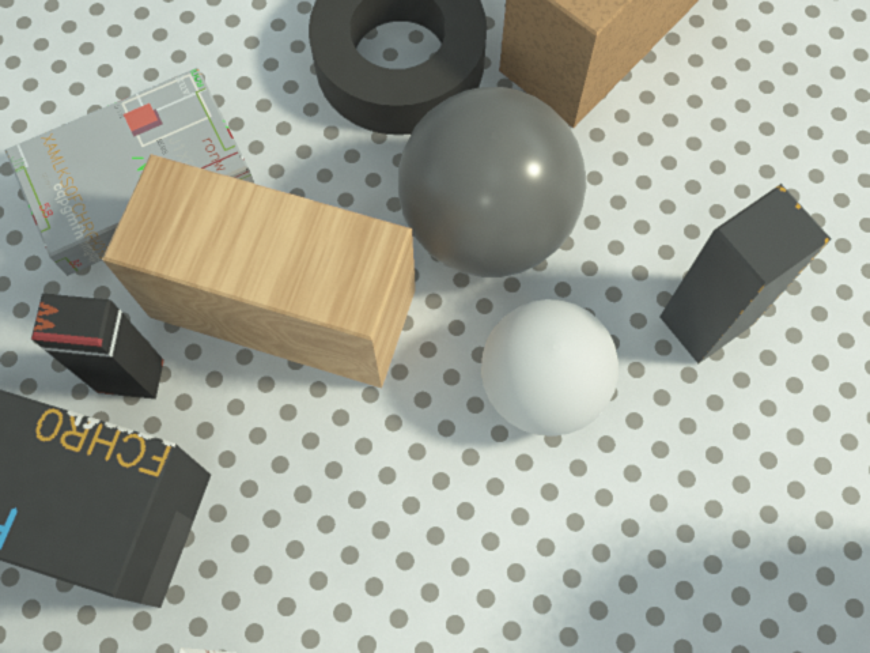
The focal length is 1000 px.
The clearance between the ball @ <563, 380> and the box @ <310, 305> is 2.8 cm.
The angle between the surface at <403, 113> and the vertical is 0°.
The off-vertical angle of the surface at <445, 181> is 52°.
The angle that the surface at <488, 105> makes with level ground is 24°.
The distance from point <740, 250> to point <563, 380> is 5.8 cm.
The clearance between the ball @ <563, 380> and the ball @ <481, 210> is 1.0 cm.
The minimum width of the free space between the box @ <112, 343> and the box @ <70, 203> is 3.0 cm.
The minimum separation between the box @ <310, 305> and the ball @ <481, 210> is 0.5 cm.
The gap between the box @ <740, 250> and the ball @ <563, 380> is 2.4 cm.
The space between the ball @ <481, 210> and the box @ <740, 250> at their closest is 3.5 cm.
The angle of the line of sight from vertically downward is 19°.
